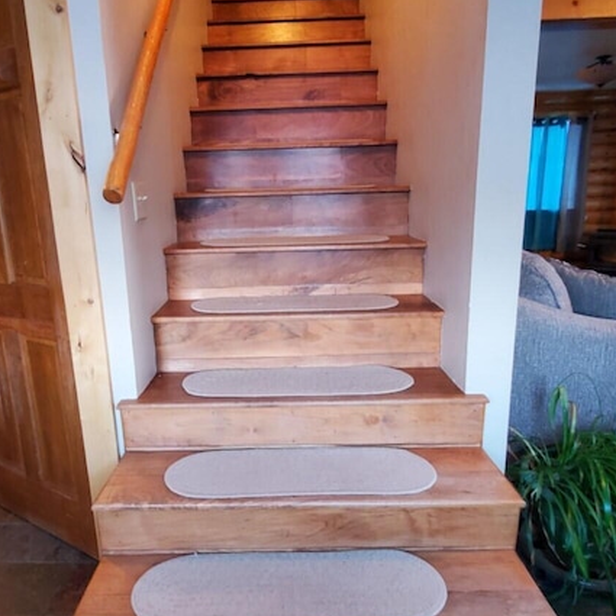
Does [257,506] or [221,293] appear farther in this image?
[221,293]

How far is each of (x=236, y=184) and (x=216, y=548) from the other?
5.65 feet

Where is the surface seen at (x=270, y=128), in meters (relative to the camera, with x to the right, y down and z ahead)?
(-0.21, -0.93, 2.61)

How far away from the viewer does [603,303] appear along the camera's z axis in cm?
257

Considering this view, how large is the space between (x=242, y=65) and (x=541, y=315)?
220 cm

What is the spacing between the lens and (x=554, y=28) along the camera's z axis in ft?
10.6

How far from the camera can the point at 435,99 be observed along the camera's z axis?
1823 millimetres

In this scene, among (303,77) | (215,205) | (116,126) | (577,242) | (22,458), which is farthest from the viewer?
(577,242)

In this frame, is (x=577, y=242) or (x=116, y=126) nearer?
(x=116, y=126)

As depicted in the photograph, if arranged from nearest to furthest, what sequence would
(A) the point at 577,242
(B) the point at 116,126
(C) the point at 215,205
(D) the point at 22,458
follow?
(B) the point at 116,126 < (D) the point at 22,458 < (C) the point at 215,205 < (A) the point at 577,242

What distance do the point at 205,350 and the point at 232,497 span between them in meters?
0.64

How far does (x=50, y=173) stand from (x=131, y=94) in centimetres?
32

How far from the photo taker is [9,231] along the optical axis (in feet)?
5.22

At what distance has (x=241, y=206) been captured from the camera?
2.25 metres

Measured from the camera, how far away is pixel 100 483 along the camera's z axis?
151cm

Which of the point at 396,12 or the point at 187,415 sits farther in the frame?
the point at 396,12

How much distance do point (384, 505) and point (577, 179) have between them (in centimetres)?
674

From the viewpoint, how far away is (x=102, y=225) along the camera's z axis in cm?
139

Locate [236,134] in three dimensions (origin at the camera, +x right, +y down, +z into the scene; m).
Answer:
(-0.38, -0.91, 2.63)

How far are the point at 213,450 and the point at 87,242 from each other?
729mm

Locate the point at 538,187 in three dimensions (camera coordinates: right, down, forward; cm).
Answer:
(295, -154, 675)

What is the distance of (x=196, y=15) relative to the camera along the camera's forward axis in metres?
2.79

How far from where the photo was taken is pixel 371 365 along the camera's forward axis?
1778mm
